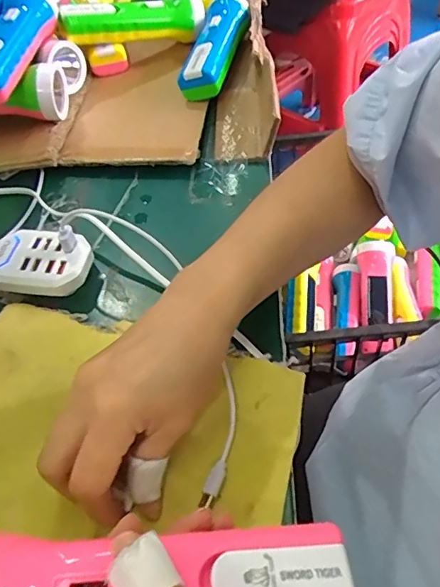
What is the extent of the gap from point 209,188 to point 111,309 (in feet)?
0.48

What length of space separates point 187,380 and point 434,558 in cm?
22.5

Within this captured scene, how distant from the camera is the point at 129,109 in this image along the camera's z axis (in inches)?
20.05

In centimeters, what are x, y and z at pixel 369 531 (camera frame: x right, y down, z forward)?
(11.3, 17.9, 39.0)

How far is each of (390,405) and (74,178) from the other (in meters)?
0.34

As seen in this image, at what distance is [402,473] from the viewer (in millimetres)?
380

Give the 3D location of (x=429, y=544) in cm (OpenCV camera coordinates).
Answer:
(14.2, 16.9, 35.0)

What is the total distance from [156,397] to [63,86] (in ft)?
1.26

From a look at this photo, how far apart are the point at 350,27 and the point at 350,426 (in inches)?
42.46

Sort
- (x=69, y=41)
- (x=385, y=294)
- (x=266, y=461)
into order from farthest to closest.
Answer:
(x=385, y=294) > (x=69, y=41) > (x=266, y=461)

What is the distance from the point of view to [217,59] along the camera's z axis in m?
0.49

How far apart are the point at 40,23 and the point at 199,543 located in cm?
47.9

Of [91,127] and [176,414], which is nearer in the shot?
[176,414]

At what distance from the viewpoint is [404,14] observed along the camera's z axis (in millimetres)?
1248

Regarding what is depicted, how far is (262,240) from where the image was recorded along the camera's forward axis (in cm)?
29.9

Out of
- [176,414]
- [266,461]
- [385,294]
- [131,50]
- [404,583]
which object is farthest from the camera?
[385,294]

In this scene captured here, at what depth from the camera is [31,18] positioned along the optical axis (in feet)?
1.52

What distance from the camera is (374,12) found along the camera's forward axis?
3.917 ft

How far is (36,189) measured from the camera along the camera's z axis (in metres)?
0.45

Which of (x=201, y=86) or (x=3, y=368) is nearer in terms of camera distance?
(x=3, y=368)

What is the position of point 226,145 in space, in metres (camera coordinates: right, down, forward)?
(0.006, -0.143, 0.466)

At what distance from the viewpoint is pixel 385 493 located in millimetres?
390

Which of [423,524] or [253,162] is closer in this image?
[423,524]
